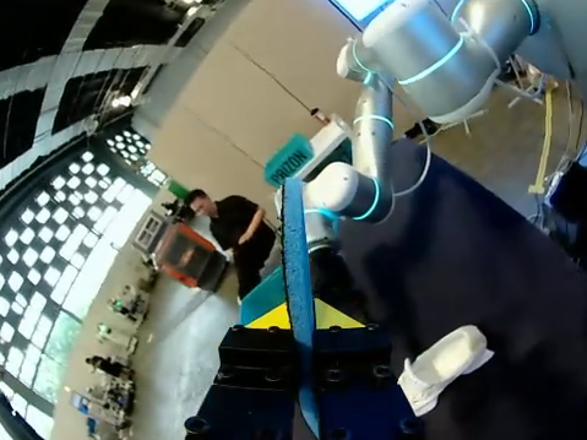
**For this image, determine the depth of pixel column 161, row 117. Answer in a sentence.**
In camera coordinates, pixel column 161, row 117 has a depth of 6.20 m.

**In this picture, how far from the camera is pixel column 340, row 112? Answer in a sentence.**
From the viewpoint of this photo, pixel column 340, row 112 is 2.06 m away.

**Which is the more distant of pixel column 199, row 60 and pixel column 429, row 363? Answer in a sentence.**
Looking at pixel column 199, row 60 and pixel column 429, row 363, the one further back is pixel column 199, row 60.

